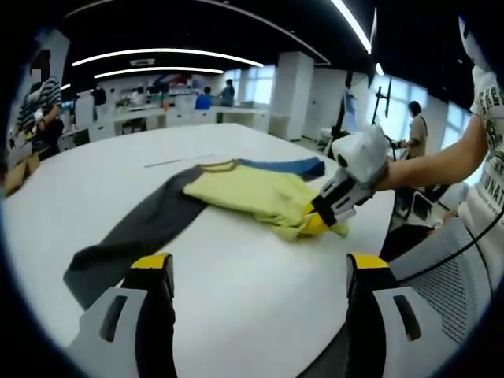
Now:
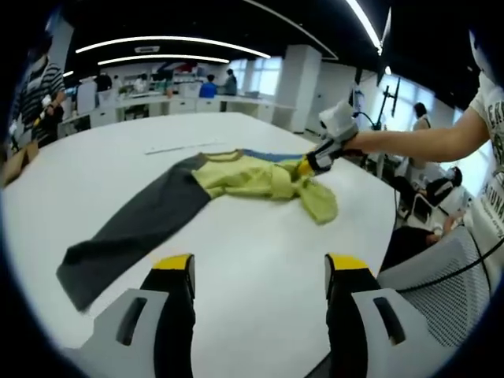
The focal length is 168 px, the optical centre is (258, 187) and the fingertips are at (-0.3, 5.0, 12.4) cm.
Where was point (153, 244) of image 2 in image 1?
[154, 248]
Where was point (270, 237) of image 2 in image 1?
[266, 242]
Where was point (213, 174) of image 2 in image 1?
[210, 184]
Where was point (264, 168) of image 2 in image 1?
[260, 177]
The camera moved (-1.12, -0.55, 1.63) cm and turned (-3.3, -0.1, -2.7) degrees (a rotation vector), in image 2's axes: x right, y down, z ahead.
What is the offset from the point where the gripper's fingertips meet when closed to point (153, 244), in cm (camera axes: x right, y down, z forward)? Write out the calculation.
Match in image 1: (154, 248)
Lens distortion: too large to triangulate
Depth by eye ≈ 19.0 cm
Right of the camera ≈ -14.6 cm
Down from the camera ≈ 8.0 cm
Offset = (right, down, depth) − fingertips = (-14.6, 8.0, 19.0) − (-0.3, 5.0, 12.4) = (-14.3, 3.0, 6.6) cm
Between the fingers? no
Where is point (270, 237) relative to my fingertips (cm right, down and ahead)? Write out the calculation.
Match in image 1: (266, 242)
Lens distortion: small
Corrected for the turn = (266, 242) rotated by (3.3, 0.1, 2.7) degrees = (264, 232)
Disparity in x = 264 − 270 = -6 px, too small to triangulate
Depth by eye ≈ 25.0 cm
Right of the camera ≈ 1.8 cm
Down from the camera ≈ 7.8 cm
Offset = (right, down, depth) − fingertips = (1.8, 7.8, 25.0) − (-0.3, 5.0, 12.4) = (2.1, 2.8, 12.6) cm
Between the fingers? no
